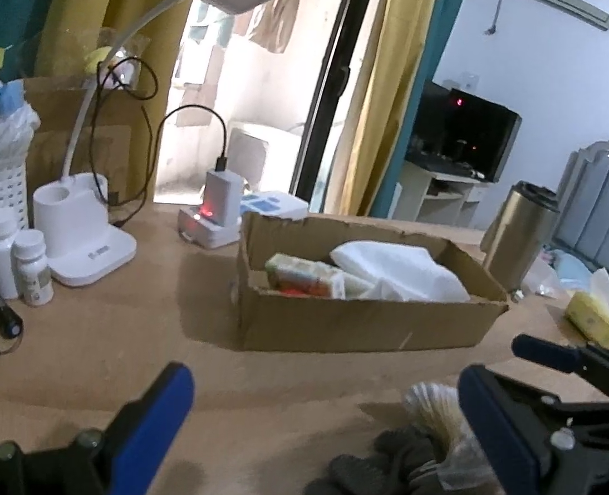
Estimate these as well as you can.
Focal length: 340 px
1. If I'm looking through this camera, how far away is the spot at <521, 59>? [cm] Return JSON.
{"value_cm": 162.6}
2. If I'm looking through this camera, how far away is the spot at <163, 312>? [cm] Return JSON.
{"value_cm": 27.8}
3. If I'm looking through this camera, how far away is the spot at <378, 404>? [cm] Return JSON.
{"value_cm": 24.2}
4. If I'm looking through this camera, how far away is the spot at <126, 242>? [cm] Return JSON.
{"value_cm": 33.6}
